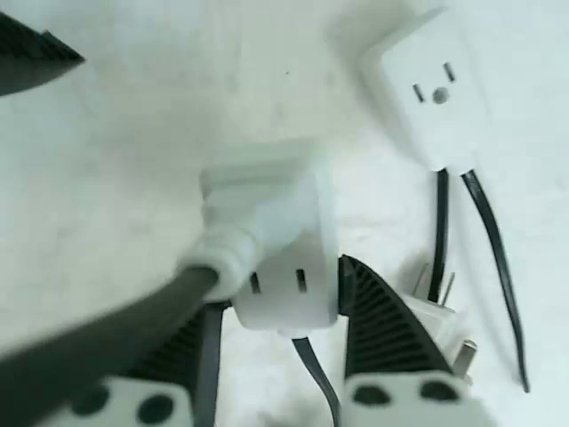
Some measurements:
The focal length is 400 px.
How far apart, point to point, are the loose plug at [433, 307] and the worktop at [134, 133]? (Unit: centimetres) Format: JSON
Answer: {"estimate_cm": 13.5}
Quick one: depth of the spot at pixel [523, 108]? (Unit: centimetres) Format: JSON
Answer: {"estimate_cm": 16.2}
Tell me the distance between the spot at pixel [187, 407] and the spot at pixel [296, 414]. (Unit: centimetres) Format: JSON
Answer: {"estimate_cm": 13.4}
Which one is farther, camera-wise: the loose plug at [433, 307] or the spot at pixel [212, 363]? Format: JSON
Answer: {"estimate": "loose plug at [433, 307]"}
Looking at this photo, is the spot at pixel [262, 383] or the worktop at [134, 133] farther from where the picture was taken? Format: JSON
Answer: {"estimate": "spot at pixel [262, 383]"}
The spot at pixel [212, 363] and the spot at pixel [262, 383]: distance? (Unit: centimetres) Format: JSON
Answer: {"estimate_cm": 10.3}
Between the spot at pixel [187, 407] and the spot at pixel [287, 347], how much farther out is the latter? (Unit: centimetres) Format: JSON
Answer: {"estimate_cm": 10.9}
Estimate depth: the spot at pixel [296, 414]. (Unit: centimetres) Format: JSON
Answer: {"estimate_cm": 18.9}
